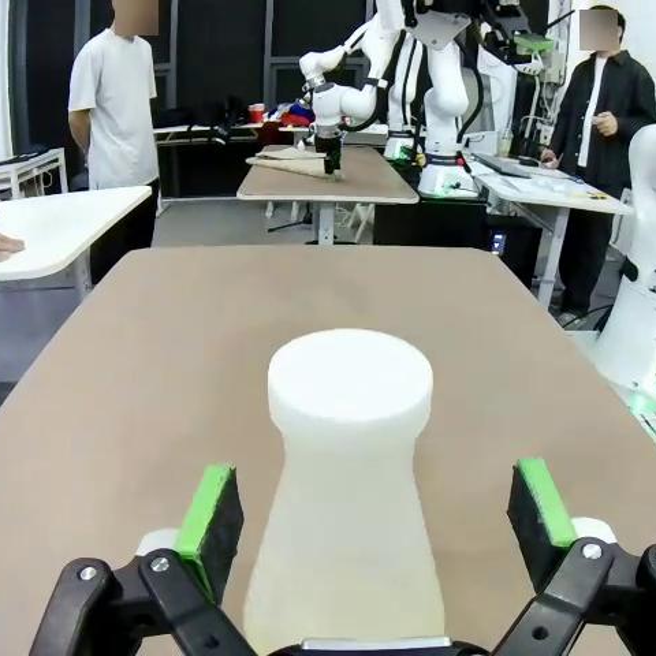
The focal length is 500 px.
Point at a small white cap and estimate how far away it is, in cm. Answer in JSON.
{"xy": [340, 383], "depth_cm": 14.7}
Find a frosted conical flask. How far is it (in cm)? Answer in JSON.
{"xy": [346, 567], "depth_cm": 16.0}
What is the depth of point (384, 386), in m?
0.147
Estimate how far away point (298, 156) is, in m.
2.027
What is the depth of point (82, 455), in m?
0.330
